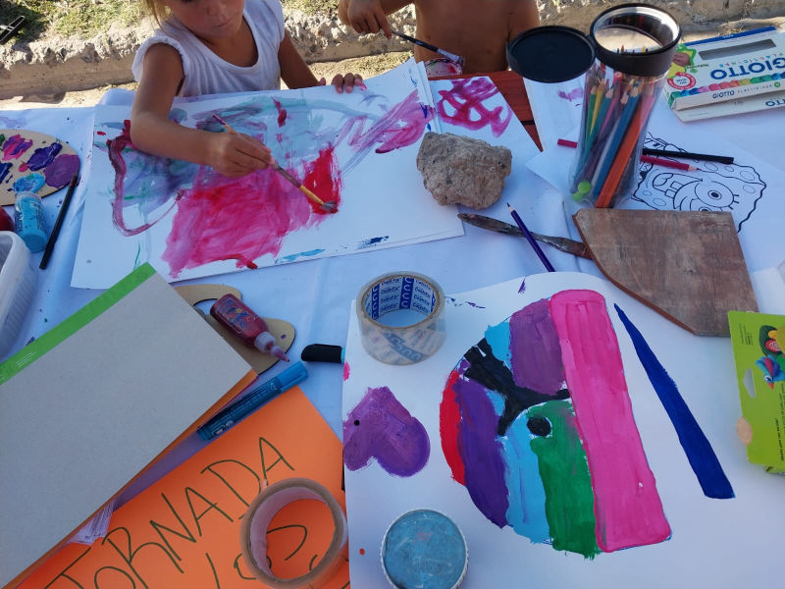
Input: Which is further off, pixel 53,458 or pixel 579,248?
Output: That would be pixel 579,248.
Input: Which is further off, the blue pen at pixel 252,401 or pixel 364,182?
Output: That would be pixel 364,182.
Input: If I'm looking through this camera, how far away is pixel 96,472?
Output: Looks like 751 mm.
